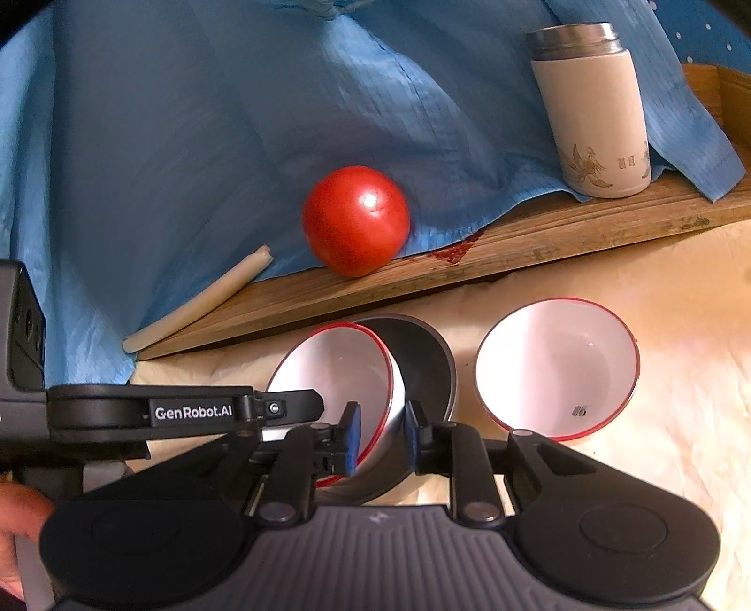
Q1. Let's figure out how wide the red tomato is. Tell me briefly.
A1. It's about 2.8 inches across.

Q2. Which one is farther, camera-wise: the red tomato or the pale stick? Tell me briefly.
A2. The pale stick, I'd say.

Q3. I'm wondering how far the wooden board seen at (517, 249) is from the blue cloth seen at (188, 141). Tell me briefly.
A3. I'd say 10.8 inches.

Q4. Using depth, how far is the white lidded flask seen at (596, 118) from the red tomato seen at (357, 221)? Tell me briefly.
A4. I get 6.3 inches.

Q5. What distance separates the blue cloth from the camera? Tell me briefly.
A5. Roughly 9.3 inches from the viewpoint.

